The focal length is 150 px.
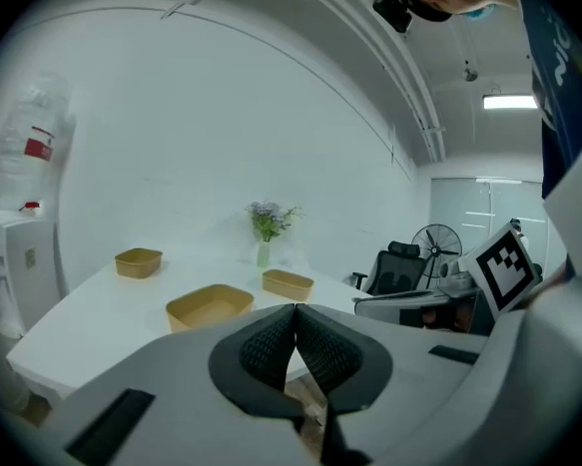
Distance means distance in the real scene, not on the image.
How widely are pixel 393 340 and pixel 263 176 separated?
815 millimetres

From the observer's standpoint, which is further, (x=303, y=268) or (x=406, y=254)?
(x=406, y=254)

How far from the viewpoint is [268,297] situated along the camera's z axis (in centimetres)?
42.9

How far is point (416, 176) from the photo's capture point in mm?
2336

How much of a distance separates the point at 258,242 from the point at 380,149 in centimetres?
170.2

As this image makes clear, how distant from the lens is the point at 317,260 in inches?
41.72

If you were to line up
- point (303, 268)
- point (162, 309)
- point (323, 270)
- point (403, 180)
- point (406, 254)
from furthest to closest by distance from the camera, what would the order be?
point (403, 180) > point (406, 254) > point (323, 270) > point (303, 268) > point (162, 309)

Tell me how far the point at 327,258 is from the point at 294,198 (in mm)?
532

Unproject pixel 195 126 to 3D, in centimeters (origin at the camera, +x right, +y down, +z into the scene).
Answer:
(-44.1, -48.8, 53.9)

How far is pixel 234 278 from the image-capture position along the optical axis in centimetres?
51.8

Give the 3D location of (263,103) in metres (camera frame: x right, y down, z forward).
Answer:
(-0.162, -0.735, 0.692)

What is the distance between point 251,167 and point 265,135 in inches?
8.18

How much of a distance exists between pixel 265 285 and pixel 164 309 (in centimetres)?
29.5

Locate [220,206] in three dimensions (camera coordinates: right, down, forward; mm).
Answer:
(-332, -126, 666)

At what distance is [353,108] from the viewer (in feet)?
3.71

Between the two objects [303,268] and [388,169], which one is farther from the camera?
[388,169]

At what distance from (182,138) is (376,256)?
77.38 inches

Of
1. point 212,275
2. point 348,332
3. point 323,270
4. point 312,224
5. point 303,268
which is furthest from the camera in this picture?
point 323,270

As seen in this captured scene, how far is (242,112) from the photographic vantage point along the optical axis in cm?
64.3

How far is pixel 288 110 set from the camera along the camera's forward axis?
0.78 m

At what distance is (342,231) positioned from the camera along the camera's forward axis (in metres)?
1.17

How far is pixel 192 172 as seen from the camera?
0.57 metres

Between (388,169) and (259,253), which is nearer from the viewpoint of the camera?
(259,253)
